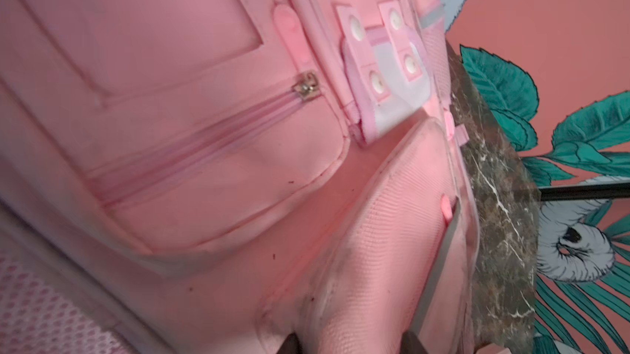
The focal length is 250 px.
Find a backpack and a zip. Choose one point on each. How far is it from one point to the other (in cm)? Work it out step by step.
Backpack: at (235, 192), depth ≈ 10.5 cm
Zip: at (151, 168), depth ≈ 8.6 cm
Difference across the image ≈ 2.2 cm
Depth difference = 10.5 − 8.6 = 1.9 cm
Distance = √(difference across the image² + depth difference²) = √(2.2² + 1.9²) = 2.9 cm
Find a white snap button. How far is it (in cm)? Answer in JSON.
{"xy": [357, 28], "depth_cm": 15.7}
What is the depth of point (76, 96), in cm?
7.5
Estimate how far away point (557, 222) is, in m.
0.713
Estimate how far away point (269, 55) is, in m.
0.114
